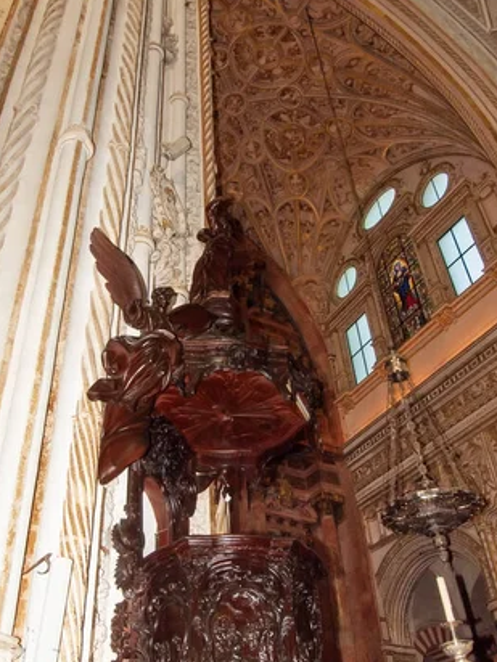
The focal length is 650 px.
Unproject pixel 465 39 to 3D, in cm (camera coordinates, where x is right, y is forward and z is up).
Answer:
(328, 1018, 441)

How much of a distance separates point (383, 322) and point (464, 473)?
3364mm

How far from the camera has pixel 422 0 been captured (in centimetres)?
1035

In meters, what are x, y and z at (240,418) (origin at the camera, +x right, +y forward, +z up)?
(-0.04, 3.39, -0.46)

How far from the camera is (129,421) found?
255 cm

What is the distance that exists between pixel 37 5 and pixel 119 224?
271 cm

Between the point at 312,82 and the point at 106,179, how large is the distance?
8.85 metres

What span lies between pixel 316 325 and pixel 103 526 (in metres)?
10.6

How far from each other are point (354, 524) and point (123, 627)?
28.1ft

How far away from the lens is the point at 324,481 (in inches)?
423

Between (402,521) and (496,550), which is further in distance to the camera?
(496,550)

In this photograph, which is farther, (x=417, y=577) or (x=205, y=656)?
(x=417, y=577)

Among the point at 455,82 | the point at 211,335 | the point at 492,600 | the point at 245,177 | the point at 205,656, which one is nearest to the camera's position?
the point at 205,656

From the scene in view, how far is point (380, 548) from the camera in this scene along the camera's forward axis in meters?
10.0

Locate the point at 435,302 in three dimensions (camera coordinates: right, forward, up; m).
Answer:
(2.97, 10.54, 0.44)

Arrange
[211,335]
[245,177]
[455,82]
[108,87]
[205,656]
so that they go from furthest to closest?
[245,177] → [455,82] → [108,87] → [211,335] → [205,656]

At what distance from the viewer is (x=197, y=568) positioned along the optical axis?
7.34 ft

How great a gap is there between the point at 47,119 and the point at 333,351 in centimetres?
949

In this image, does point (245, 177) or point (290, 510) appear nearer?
point (290, 510)

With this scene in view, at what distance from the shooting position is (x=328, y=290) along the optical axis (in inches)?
520

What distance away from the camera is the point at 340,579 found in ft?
32.2

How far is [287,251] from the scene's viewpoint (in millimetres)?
13003

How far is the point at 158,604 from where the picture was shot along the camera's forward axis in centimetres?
227
